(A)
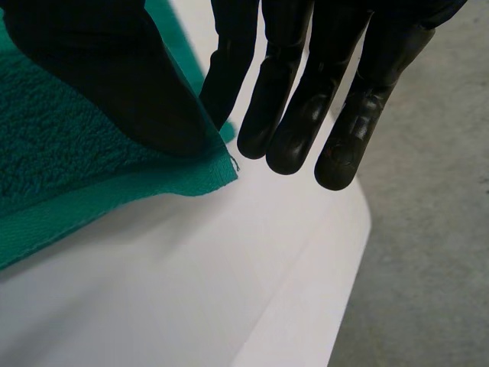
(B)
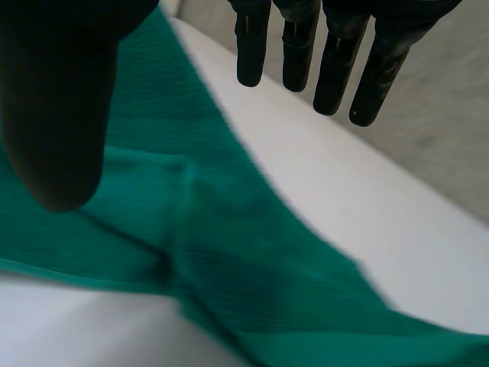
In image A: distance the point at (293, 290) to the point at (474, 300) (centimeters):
52.5
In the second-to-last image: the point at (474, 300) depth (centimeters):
61.8
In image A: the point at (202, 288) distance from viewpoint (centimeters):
23.5
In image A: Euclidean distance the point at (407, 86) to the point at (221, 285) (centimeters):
50.3
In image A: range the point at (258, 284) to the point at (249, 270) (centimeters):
1.8
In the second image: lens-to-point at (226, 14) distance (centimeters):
82.8
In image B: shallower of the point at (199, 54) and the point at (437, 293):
point at (437, 293)
